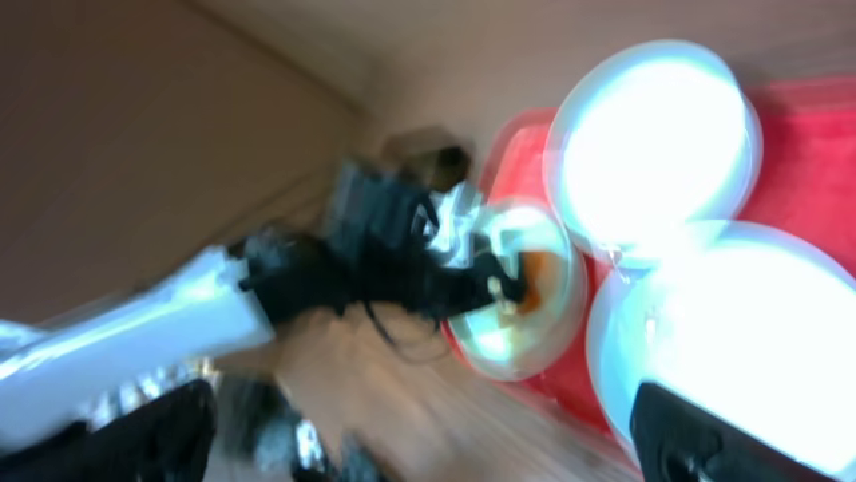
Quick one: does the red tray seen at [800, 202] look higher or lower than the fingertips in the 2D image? Higher.
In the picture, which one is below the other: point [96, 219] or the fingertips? The fingertips.
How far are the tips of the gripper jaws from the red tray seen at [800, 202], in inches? About 14 in.
